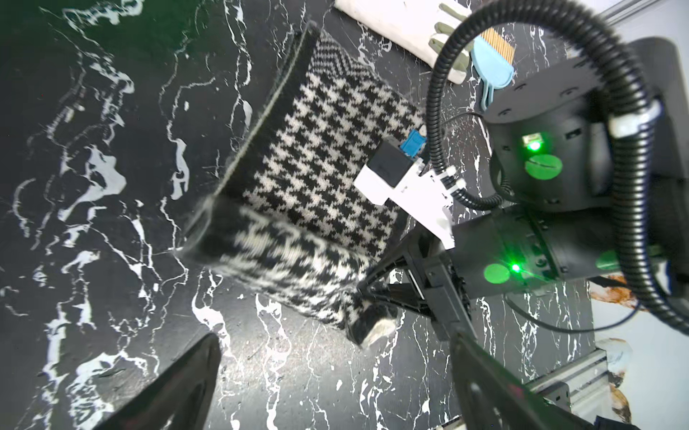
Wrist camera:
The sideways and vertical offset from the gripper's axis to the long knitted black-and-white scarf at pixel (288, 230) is 2 in left and 1 in down.
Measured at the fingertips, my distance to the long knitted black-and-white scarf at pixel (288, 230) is 5 in.
